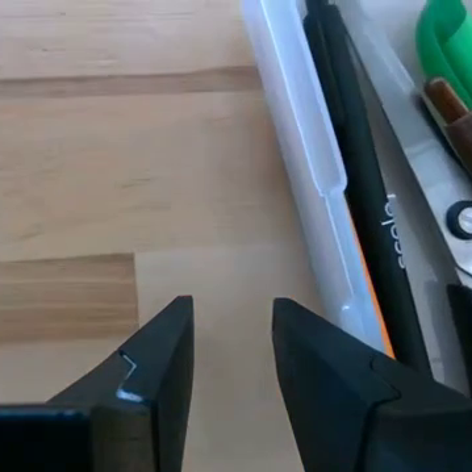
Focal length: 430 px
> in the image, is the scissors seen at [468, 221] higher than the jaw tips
Yes.
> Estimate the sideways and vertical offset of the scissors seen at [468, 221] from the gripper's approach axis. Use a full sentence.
The sideways and vertical offset from the gripper's axis to the scissors seen at [468, 221] is 6.1 cm right and 2.2 cm up.
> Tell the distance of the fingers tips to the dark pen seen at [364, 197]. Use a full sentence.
From the fingertips, the distance to the dark pen seen at [364, 197] comes to 4.4 cm.
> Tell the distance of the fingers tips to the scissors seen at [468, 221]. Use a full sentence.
From the fingertips, the distance to the scissors seen at [468, 221] comes to 6.6 cm.
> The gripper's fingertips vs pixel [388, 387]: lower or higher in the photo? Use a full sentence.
In the photo, the gripper's fingertips appear higher than pixel [388, 387].
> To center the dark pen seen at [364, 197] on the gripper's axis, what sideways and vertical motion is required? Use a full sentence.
The sideways and vertical offset from the gripper's axis to the dark pen seen at [364, 197] is 3.2 cm right and 2.9 cm up.
